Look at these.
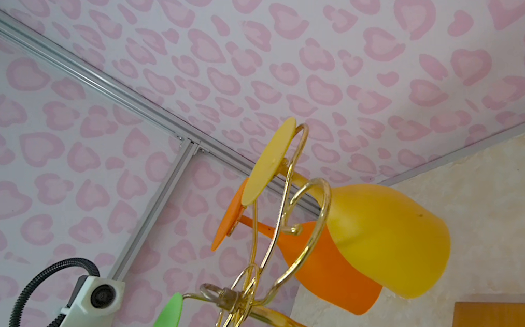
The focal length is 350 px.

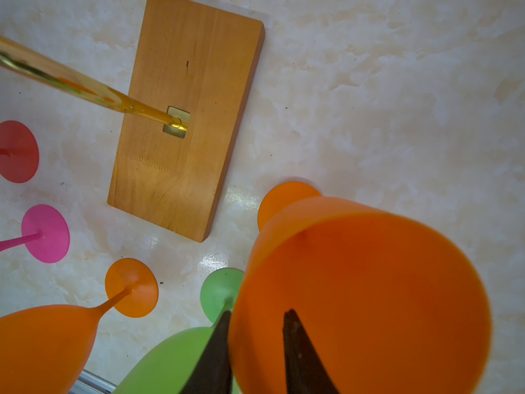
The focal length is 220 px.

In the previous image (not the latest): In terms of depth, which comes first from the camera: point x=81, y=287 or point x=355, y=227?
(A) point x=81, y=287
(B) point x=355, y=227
(B)
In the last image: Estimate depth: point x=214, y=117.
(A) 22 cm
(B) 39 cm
(A)
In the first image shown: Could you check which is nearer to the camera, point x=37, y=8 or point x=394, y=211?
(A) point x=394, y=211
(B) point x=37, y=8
(A)
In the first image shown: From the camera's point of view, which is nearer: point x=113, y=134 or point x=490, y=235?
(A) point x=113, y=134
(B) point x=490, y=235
(B)
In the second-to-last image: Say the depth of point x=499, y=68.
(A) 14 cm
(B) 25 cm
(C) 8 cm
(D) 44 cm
(D)
